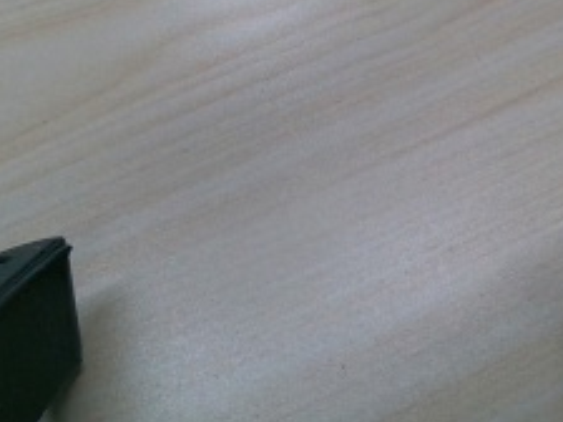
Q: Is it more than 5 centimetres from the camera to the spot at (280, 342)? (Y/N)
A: Y
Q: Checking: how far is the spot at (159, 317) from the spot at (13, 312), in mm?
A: about 38 millimetres
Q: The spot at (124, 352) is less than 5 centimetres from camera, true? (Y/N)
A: N
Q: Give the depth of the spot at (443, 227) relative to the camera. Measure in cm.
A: about 11.5 centimetres
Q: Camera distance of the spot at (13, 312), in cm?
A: about 7.3 centimetres
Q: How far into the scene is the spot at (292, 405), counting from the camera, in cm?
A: about 9.9 centimetres
